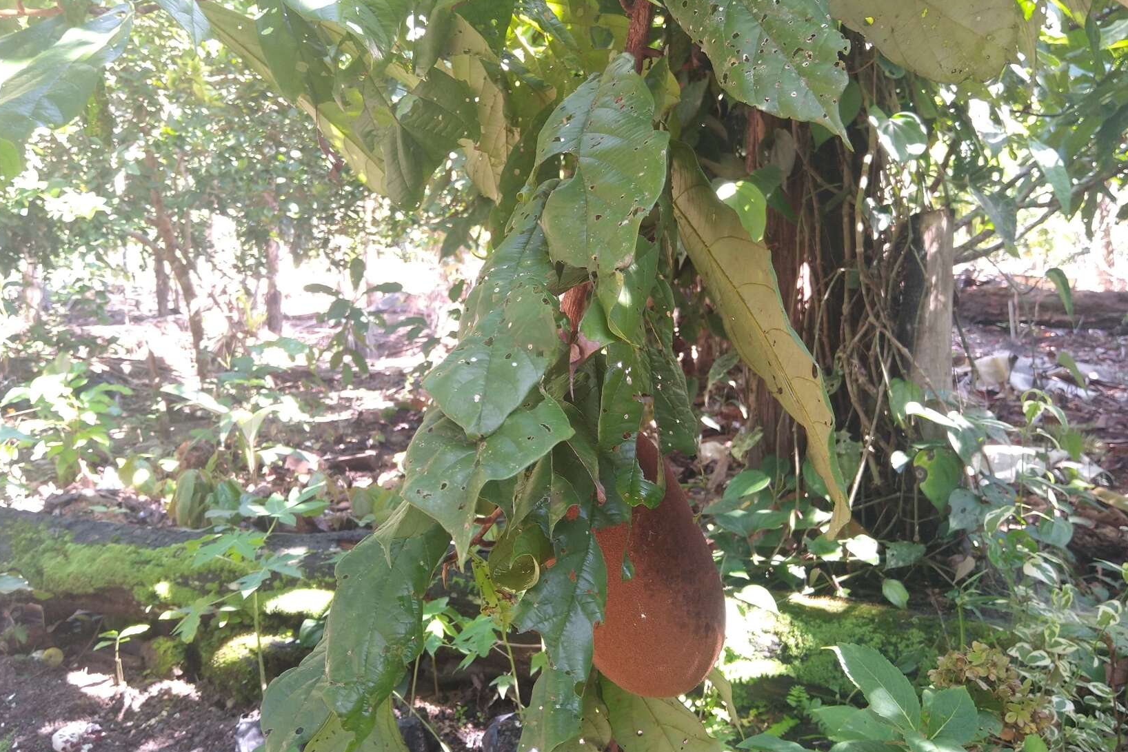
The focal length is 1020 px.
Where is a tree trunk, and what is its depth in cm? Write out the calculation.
Pixel: (181, 280)
Edge pixels: (154, 188), (204, 378)
Apparent size = sqrt((204 - 154)^2 + (378 - 188)^2) = 196 px
True size ≈ 75.7 cm
Depth = focal length * true size / apparent size = 1020 * 75.7 / 196 = 393.9 cm
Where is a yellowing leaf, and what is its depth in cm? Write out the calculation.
Pixel: (756, 315)
Edge pixels: (674, 145), (849, 515)
Apparent size = sqrt((849 - 674)^2 + (515 - 145)^2) = 409 px
True size ≈ 32.5 cm
Depth = focal length * true size / apparent size = 1020 * 32.5 / 409 = 81.1 cm
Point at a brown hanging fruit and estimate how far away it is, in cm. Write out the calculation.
Pixel: (658, 596)
Edge pixels: (650, 440), (658, 695)
Apparent size = sqrt((658 - 650)^2 + (695 - 440)^2) = 255 px
True size ≈ 20.8 cm
Depth = focal length * true size / apparent size = 1020 * 20.8 / 255 = 83.2 cm
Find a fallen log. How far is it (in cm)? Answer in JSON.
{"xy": [101, 560], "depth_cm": 238.3}
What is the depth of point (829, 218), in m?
1.749
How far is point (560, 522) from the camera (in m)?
0.693
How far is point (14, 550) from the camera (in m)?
2.502
